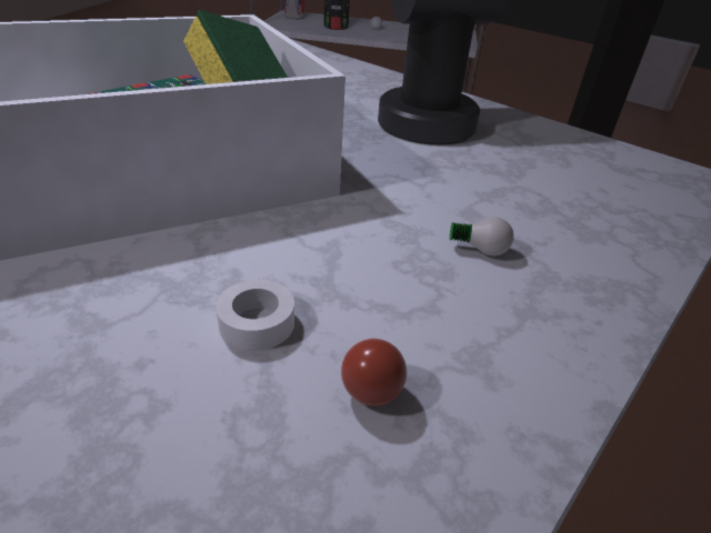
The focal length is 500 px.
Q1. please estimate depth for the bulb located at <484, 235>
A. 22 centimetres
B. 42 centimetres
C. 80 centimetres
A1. B

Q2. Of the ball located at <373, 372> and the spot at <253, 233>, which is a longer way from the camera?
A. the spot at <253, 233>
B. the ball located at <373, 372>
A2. A

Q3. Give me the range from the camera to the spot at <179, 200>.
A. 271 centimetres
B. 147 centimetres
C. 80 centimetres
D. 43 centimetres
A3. D

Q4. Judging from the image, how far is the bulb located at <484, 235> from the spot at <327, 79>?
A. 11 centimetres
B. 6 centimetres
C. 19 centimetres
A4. C

